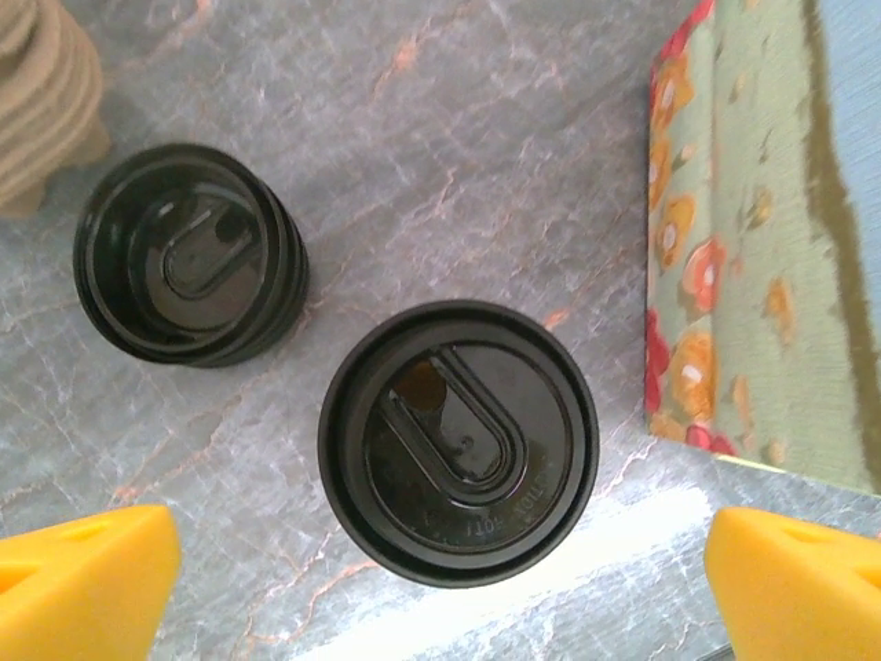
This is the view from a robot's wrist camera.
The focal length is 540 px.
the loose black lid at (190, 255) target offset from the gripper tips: Left 10.8 cm, then up 0.1 cm, then forward 15.2 cm
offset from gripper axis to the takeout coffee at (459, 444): Right 0.5 cm, then down 2.8 cm
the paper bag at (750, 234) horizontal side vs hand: Right
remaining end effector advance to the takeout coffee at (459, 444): 6.1 cm
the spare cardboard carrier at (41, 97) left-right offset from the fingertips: Left 15.0 cm
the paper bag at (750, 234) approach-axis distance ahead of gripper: 12.3 cm
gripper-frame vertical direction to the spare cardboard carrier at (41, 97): Up
